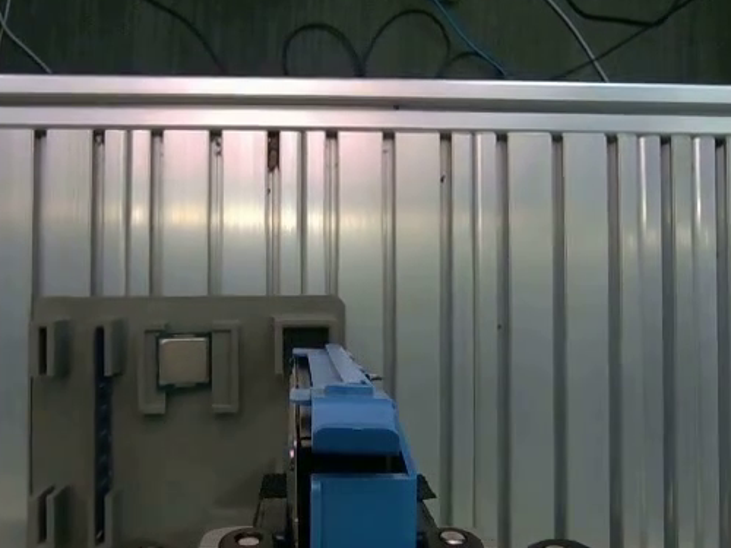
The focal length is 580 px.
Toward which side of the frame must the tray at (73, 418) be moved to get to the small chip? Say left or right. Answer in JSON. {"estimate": "right"}
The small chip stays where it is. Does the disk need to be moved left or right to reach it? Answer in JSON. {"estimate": "left"}
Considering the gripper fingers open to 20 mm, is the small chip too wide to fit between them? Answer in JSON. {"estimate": true}
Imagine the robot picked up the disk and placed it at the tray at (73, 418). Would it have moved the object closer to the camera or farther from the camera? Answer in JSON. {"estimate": "farther"}
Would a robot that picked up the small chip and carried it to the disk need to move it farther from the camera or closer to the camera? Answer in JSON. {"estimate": "closer"}
